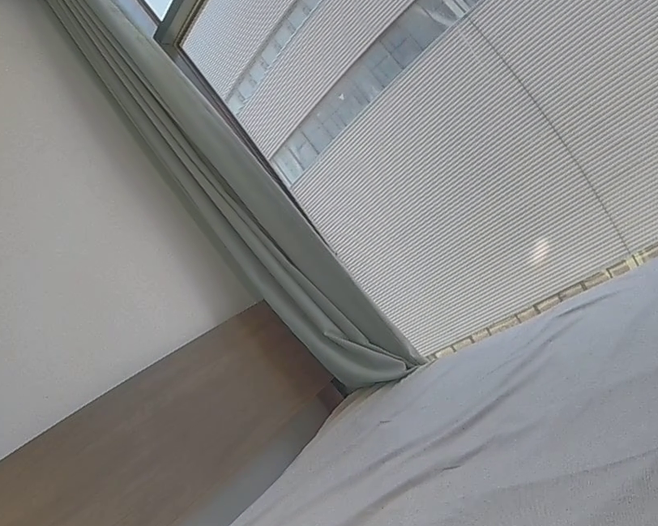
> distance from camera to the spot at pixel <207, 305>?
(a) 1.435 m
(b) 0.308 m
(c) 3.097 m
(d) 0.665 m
(a) 1.435 m
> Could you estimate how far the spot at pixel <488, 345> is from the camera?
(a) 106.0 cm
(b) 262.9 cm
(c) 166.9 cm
(a) 106.0 cm
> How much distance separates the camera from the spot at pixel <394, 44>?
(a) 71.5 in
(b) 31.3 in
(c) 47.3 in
(c) 47.3 in
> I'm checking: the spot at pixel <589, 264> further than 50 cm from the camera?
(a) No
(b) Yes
(b) Yes
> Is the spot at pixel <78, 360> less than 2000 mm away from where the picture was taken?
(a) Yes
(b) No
(a) Yes
